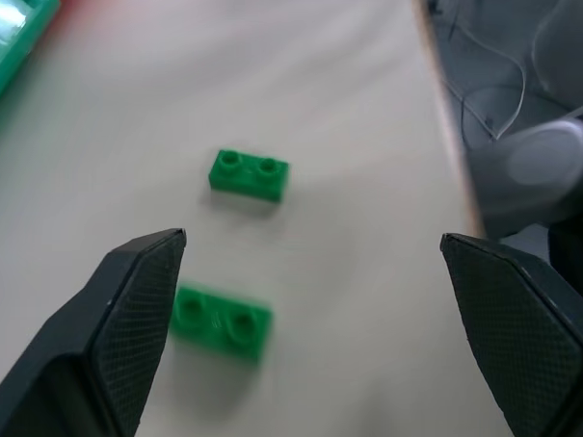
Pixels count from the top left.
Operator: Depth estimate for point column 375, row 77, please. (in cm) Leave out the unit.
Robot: 21.9
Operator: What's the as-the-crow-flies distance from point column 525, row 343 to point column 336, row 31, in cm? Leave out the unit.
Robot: 22.8
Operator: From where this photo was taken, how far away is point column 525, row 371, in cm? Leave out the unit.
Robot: 6.7
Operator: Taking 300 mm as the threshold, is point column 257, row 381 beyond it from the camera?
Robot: no
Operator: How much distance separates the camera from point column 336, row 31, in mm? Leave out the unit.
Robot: 244
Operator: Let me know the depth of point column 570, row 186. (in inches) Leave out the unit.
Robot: 11.9
